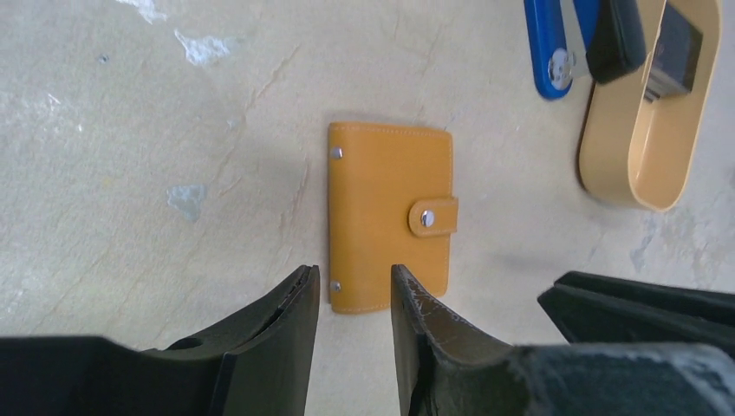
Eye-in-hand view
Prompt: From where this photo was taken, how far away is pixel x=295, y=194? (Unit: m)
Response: 0.197 metres.

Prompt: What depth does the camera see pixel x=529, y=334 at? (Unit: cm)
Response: 30.6 centimetres.

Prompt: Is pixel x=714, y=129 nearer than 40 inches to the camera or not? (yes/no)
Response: Yes.

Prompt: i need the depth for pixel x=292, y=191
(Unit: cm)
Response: 19.7 centimetres.

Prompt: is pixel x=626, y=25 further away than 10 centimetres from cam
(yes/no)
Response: Yes.

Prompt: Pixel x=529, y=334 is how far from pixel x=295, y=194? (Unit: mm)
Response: 230 millimetres.

